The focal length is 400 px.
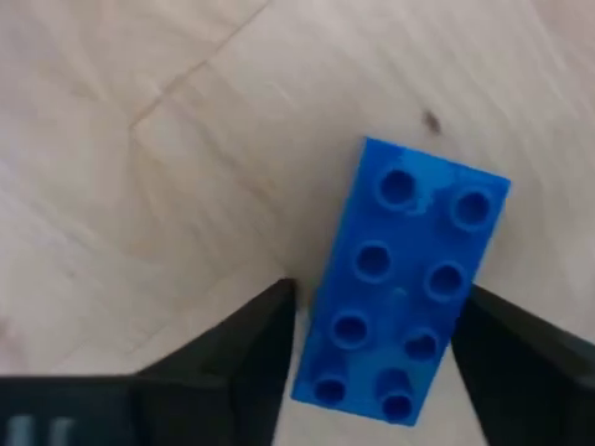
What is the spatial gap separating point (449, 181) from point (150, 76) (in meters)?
0.068

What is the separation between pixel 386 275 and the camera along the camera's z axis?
7.8 centimetres

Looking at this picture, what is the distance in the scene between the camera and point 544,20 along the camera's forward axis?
87mm

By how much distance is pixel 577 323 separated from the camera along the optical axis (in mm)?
104

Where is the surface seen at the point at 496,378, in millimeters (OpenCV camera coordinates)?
(39, 30, 75)

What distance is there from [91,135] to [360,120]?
0.200 feet

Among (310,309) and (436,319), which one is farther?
(310,309)

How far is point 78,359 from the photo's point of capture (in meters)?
0.106

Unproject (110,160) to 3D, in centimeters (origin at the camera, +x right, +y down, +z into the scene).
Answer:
(-4.2, -1.4, 9.5)

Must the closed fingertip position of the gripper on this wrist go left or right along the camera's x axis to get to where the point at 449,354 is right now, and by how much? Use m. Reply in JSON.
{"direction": "right", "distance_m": 0.023}

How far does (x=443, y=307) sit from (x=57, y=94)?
95mm

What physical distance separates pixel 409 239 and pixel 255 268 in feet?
0.132

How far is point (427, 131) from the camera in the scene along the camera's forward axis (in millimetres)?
93

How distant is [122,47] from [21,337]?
0.075 m

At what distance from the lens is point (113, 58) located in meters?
0.090

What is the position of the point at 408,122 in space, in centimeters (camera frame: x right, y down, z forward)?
(2.6, -2.4, 9.3)

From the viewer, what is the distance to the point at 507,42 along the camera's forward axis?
8.9cm

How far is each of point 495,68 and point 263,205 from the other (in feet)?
0.207

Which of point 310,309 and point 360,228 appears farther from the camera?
point 310,309

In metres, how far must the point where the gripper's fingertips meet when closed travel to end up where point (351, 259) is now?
0.032

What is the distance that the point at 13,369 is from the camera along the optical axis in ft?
0.349

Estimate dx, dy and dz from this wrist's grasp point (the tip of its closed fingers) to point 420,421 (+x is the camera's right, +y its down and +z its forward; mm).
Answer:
(16, 38, 3)

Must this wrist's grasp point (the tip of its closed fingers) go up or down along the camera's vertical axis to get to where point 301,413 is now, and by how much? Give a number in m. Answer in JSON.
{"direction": "down", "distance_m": 0.033}

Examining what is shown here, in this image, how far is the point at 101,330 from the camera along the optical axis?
10.4 cm
